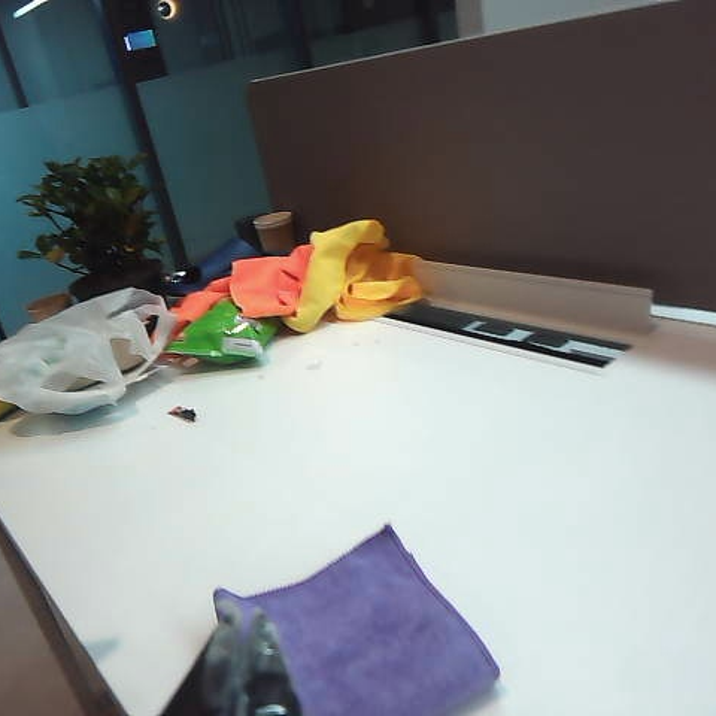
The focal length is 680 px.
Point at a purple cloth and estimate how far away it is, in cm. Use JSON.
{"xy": [373, 645], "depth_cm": 43.5}
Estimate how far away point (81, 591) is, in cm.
56.9
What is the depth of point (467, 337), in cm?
86.2
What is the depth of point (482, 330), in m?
0.872
